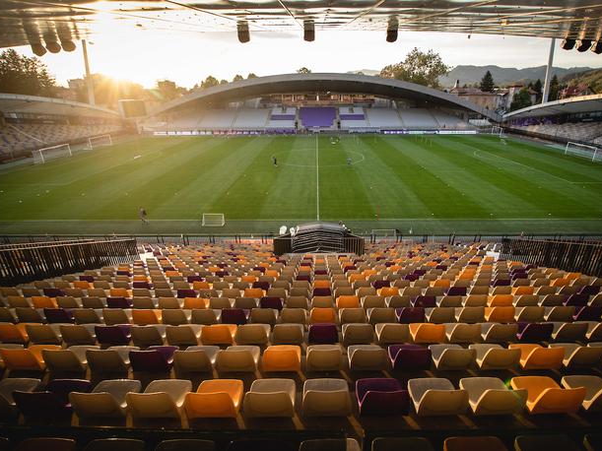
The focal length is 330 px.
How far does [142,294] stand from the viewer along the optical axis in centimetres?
998

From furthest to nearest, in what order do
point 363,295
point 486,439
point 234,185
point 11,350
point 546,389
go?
point 234,185, point 363,295, point 11,350, point 546,389, point 486,439

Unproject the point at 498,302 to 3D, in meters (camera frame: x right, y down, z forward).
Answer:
(5.09, 1.99, 8.38)

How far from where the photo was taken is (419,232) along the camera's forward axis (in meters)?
23.3

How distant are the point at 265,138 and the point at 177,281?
183ft

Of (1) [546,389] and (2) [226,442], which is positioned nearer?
(2) [226,442]

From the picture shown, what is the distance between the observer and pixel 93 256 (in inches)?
666

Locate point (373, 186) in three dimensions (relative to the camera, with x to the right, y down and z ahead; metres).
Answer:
(7.30, -3.88, 32.83)

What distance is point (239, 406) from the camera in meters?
4.91

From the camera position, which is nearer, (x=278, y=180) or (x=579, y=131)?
(x=278, y=180)

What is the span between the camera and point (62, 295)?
10191 millimetres

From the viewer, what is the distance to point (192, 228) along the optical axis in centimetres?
2481

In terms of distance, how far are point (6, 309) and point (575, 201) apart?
3685 cm

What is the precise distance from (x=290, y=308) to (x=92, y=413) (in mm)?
4142

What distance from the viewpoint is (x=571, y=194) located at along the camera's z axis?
29.6m

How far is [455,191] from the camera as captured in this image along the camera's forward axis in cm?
3091

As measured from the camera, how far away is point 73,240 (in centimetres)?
2059

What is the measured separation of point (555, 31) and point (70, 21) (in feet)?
63.5

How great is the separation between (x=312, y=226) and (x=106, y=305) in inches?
540

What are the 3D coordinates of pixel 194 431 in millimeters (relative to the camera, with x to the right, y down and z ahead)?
(-1065, 2077, 3403)

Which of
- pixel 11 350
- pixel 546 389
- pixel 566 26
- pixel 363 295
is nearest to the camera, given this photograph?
pixel 546 389

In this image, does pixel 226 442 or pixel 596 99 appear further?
pixel 596 99

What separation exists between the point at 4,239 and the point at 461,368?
27709 millimetres
